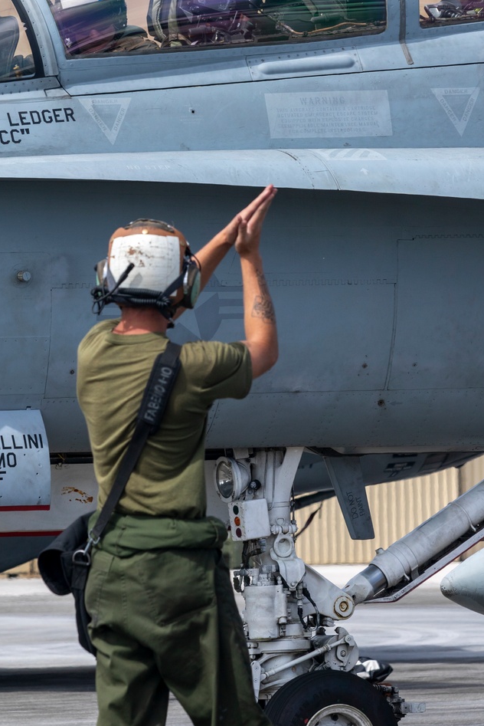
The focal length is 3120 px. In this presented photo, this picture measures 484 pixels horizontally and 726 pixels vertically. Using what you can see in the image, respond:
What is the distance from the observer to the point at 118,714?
9059mm

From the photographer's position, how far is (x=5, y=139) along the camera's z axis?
43.7 feet

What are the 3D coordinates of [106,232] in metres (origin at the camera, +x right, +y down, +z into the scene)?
(-0.59, -0.56, 13.56)

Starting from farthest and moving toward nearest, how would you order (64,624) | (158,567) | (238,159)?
(64,624) → (238,159) → (158,567)

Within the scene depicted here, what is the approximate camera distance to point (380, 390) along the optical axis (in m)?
14.4

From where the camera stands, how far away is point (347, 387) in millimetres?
14315

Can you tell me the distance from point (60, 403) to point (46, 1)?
1.76 m

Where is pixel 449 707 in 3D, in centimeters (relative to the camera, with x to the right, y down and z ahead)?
(174, 290, 2621)

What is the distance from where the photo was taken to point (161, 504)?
30.2 ft

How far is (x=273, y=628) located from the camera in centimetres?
1417

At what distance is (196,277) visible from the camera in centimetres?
975

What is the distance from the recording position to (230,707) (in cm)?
912

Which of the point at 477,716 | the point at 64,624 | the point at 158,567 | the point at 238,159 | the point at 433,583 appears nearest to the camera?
the point at 158,567

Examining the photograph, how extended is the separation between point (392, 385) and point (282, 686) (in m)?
1.48

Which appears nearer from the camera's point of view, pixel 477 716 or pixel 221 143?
pixel 221 143

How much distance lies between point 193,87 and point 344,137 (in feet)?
2.50

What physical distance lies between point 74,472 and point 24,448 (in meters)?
1.70

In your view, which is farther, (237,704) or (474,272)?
(474,272)

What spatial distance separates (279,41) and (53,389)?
6.27 ft

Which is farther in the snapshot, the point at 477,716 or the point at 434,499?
the point at 434,499

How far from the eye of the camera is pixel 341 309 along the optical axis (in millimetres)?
14115

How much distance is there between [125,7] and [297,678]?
309cm

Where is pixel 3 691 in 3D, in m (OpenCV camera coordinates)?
(-2.32, 3.19, 30.38)
